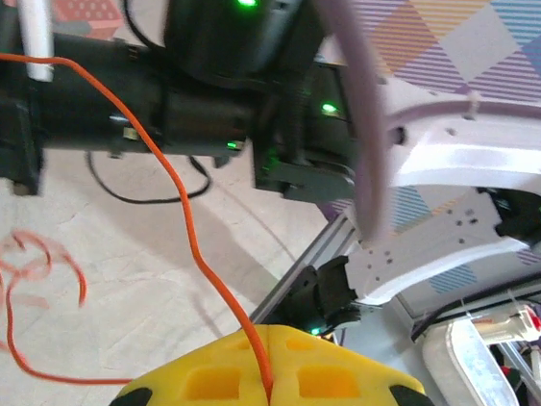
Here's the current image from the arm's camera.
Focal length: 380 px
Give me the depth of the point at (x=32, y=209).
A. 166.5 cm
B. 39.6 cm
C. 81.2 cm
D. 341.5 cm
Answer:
B.
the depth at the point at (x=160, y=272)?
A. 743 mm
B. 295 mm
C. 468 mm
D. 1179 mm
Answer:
C.
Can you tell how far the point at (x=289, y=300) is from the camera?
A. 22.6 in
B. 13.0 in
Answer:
A.
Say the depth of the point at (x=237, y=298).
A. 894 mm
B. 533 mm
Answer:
B.
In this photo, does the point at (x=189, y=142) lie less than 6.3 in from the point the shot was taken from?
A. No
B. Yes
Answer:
A.
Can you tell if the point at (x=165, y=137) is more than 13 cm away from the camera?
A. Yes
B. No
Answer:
A.
